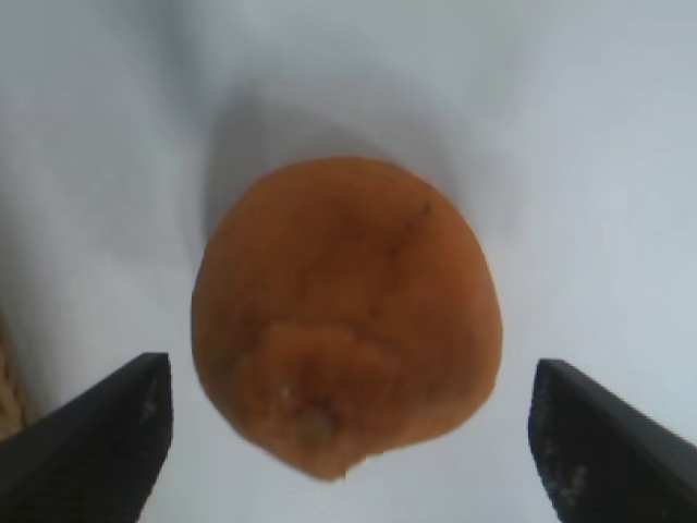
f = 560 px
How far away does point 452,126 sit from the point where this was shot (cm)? 16 cm.
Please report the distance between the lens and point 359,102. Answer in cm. 16 cm.
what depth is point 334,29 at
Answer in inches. 6 in.
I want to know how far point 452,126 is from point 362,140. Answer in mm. 26 mm.
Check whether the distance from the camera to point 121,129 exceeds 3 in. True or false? True.
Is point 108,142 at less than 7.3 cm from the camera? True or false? False.
